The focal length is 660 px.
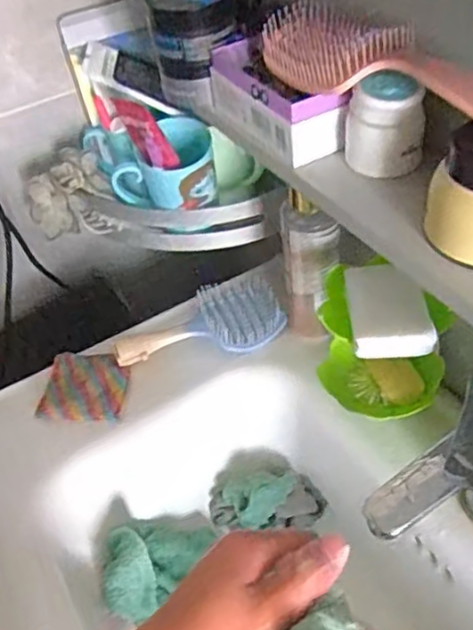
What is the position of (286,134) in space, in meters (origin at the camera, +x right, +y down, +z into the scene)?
(0.038, -0.134, 0.496)

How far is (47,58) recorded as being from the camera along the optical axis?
0.733 meters

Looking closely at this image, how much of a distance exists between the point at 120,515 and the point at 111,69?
0.458 meters

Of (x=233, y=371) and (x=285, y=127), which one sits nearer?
(x=285, y=127)

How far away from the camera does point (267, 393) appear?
0.710 metres

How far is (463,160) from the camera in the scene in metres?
0.393

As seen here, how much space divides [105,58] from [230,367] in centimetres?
34.3

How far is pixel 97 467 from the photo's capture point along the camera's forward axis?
2.167 feet

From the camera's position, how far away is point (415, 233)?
0.425m

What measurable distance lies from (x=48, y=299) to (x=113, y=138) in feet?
0.824

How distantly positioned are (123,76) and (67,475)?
16.35 inches

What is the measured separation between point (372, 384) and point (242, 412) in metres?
0.159

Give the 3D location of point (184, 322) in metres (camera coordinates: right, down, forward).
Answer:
(-0.058, 0.009, 0.747)

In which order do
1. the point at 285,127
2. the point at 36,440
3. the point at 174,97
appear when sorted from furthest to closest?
the point at 36,440, the point at 174,97, the point at 285,127

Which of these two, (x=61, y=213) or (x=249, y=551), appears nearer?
(x=249, y=551)

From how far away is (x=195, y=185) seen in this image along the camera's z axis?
69.2cm

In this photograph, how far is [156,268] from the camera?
34.94 inches

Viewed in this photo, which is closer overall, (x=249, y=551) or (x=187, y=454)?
(x=249, y=551)

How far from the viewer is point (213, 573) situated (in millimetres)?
346

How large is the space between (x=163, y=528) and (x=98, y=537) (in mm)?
65

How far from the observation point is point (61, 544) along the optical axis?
62.6 cm

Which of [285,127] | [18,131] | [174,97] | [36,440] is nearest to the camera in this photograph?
[285,127]

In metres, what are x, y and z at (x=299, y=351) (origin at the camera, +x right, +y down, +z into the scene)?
(0.070, 0.040, 0.720)
